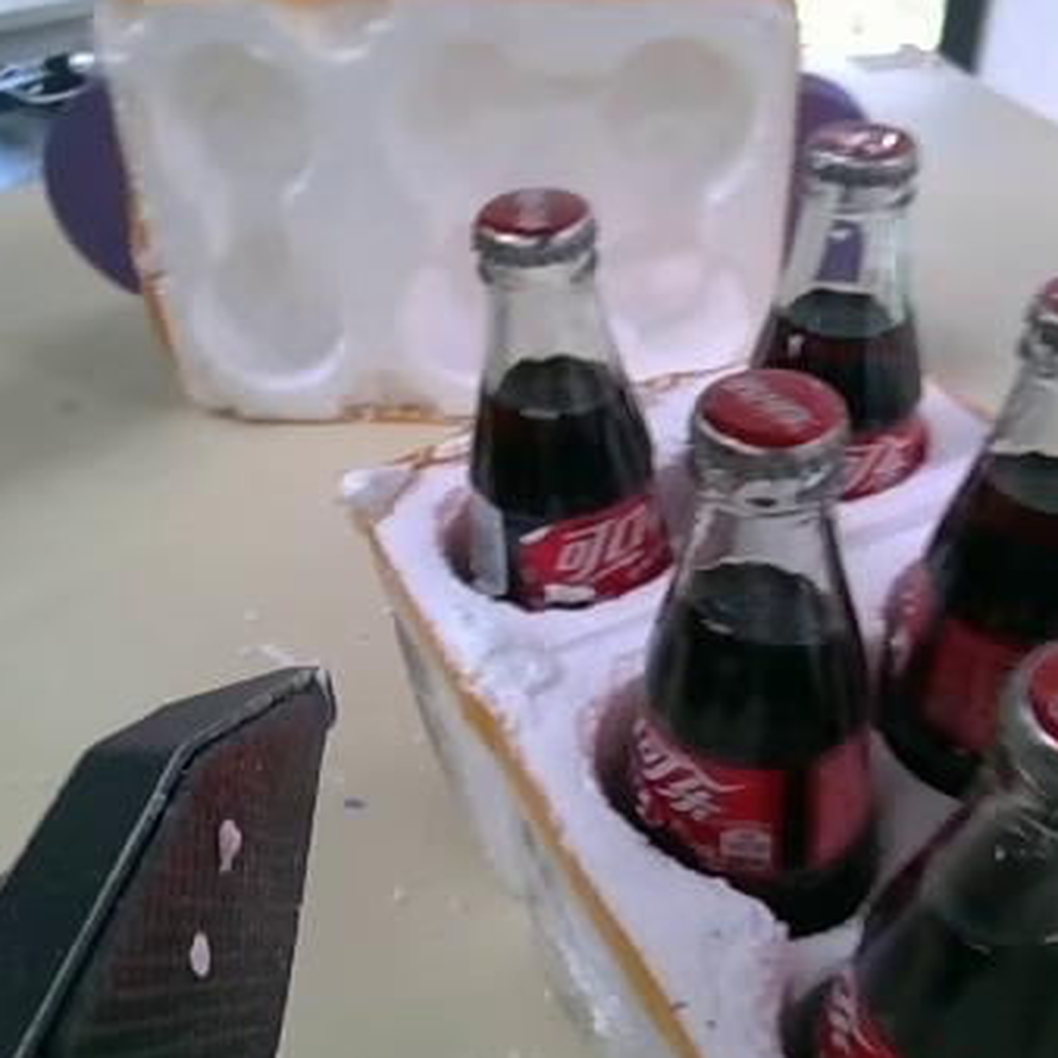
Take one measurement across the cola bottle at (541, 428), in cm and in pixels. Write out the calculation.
Physical span ≈ 9.7 cm
Opposite edges: (501, 196), (572, 606)
Span in the image = √((572 - 501)² + (606 - 196)²) = 416 px
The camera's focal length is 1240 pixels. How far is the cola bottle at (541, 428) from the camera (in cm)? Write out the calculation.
Distance from the camera = focal length × physical span / span in the image = 1240 × 9.7 / 416 = 28.9 cm
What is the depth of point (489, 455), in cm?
29.8
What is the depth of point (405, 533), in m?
0.322
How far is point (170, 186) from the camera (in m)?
0.470
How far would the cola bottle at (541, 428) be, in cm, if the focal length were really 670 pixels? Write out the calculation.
Distance from the camera = focal length × physical span / span in the image = 670 × 9.7 / 416 = 15.6 cm
